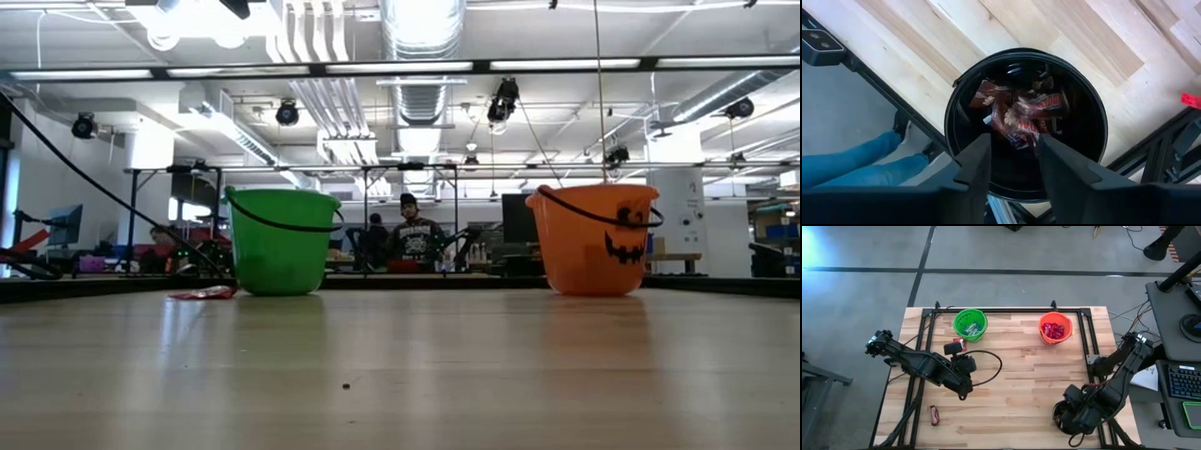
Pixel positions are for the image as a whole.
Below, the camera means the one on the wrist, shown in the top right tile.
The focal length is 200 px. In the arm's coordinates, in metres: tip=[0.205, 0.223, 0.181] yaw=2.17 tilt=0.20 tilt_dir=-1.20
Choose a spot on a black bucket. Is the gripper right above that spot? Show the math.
Black bucket: pixel (1089, 134)
Where the gripper would land: (1033, 86)
Error right in the image ≈ 0.061 m
Error up in the image ≈ -0.037 m
Image right, in the arm's axes = (cos(yaw), sin(yaw)) = (cos(2.17), sin(2.17)) = (-0.564, 0.826)
Image up, in the arm's axes = (-sin(yaw), cos(yaw)) = (-0.826, -0.564)
Move = error right × image right + error up × image up = 0.061 × (-0.564, 0.826) + (-0.037) × (-0.826, -0.564) = (-0.004, 0.071) m
Target = tip + move = (0.205, 0.223) + (-0.004, 0.071) = (0.201, 0.294) m
Distance to move = √((-0.004)² + 0.071²) = 0.071 m
Lined up (within 0.02 m)? 0.071 ≥ 0.02, so no
